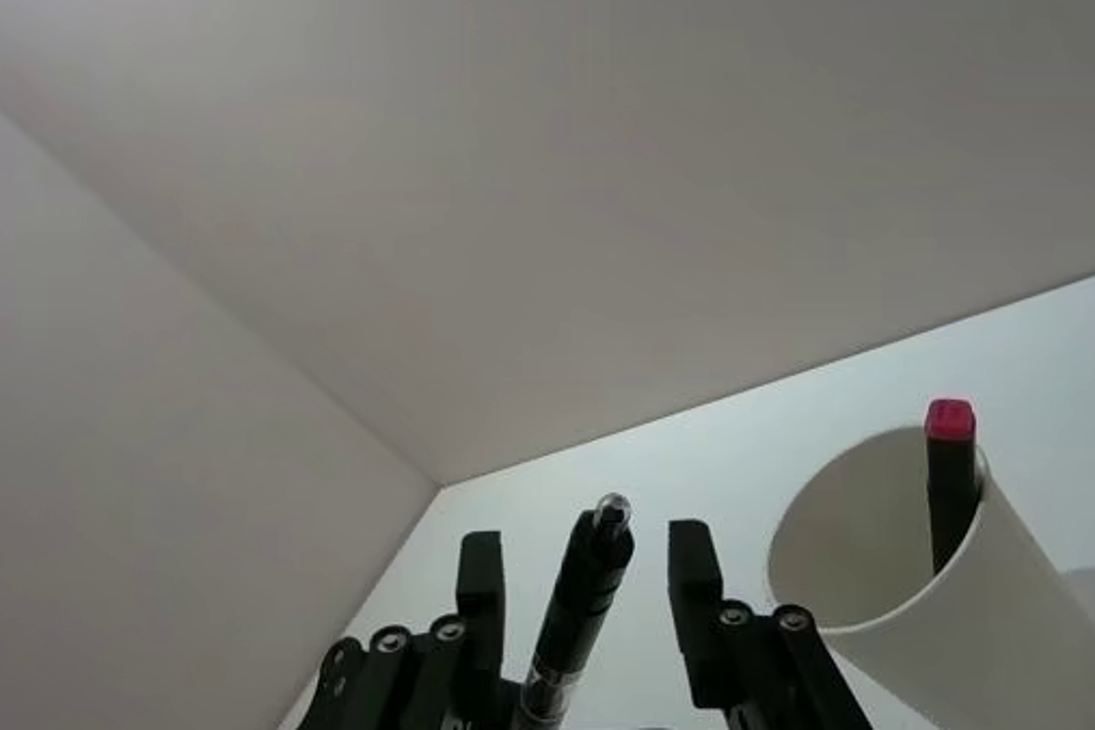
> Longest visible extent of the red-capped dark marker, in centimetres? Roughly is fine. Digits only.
5
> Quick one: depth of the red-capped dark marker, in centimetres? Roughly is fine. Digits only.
25
